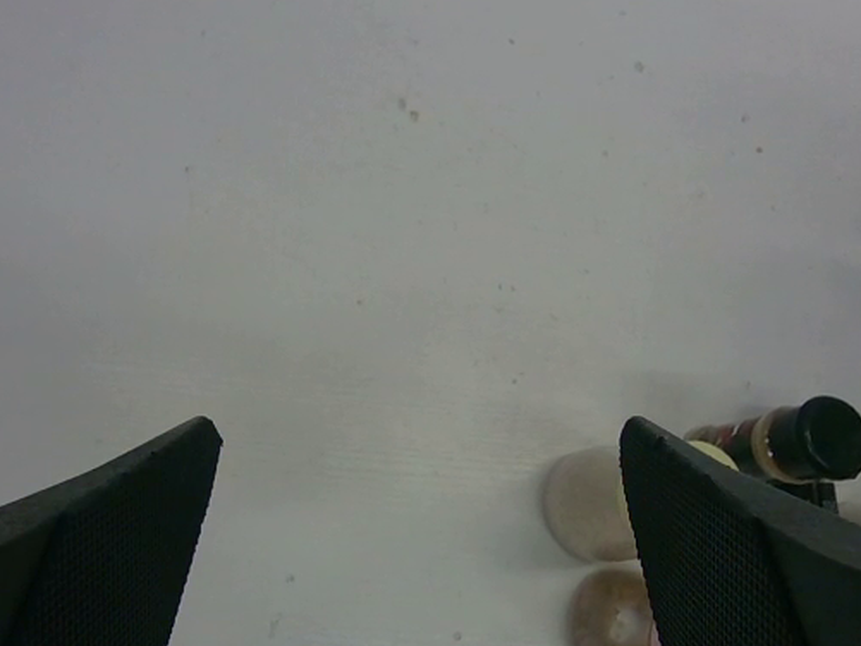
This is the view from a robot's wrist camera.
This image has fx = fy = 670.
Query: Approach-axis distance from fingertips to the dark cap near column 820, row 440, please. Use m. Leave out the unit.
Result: 0.097
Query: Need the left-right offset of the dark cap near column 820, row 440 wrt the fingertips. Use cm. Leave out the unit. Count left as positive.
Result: -18.6
